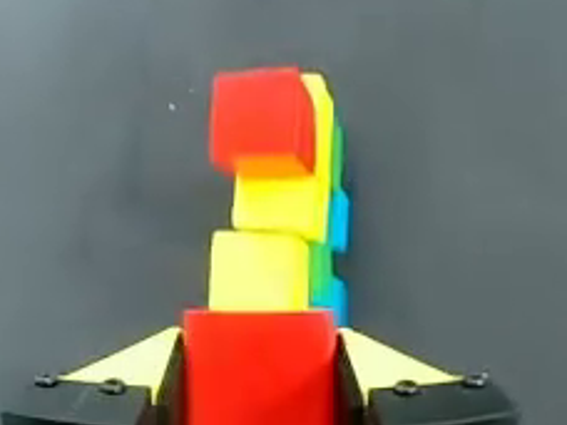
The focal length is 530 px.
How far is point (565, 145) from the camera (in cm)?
24.8
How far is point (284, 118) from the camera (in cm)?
17.1
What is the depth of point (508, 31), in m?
0.28
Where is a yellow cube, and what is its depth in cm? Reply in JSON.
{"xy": [259, 269], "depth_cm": 18.9}
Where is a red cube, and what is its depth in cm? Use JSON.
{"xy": [264, 115], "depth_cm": 17.3}
